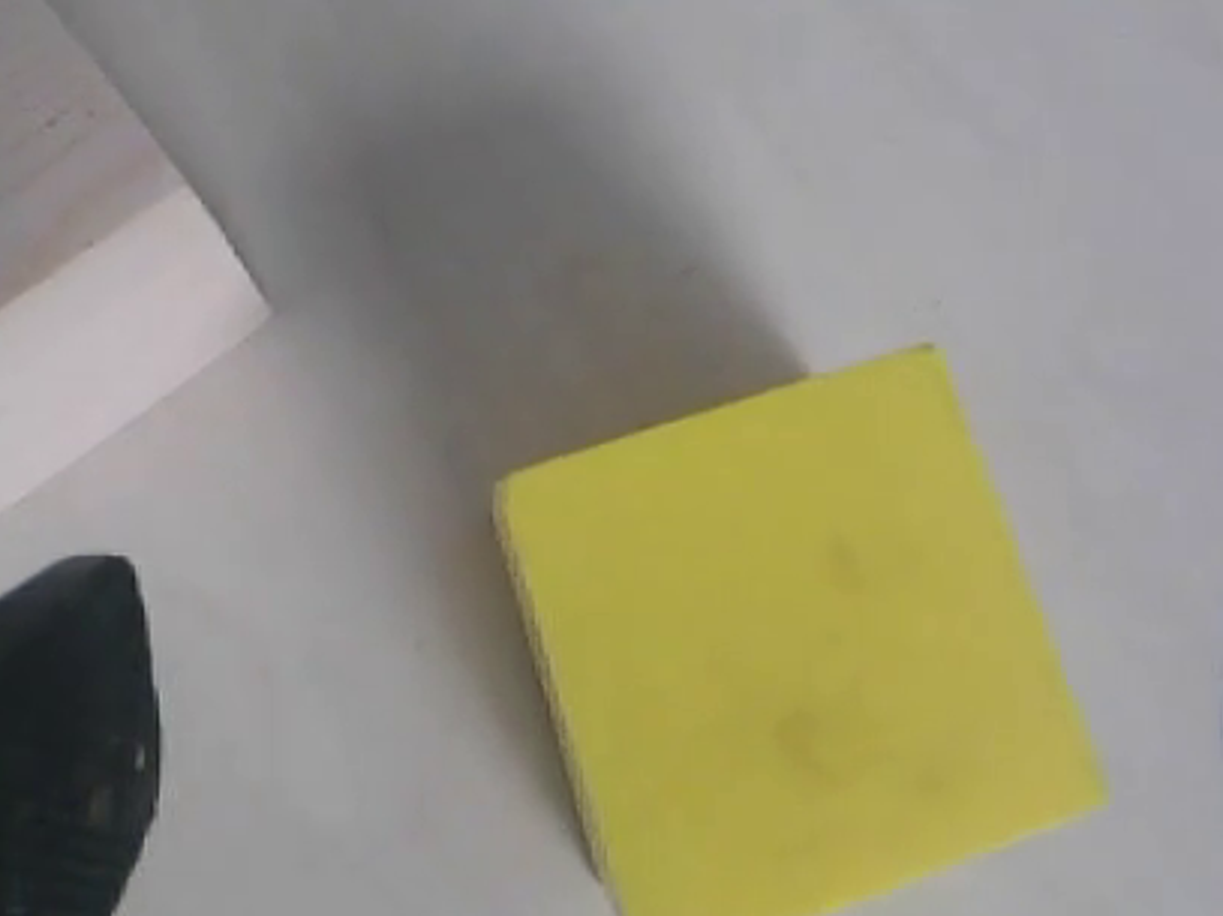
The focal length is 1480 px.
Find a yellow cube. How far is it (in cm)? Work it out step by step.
Pixel: (812, 704)
Edges: (697, 418), (876, 890)
Span in the image = √((876 − 697)² + (890 − 418)²) = 505 px
Real span ≈ 5.9 cm
Depth = focal length × real span ÷ span in the image = 1480 × 5.9 ÷ 505 = 17.3 cm
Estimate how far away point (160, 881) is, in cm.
22.0
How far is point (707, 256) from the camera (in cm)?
25.5
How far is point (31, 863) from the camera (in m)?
0.099
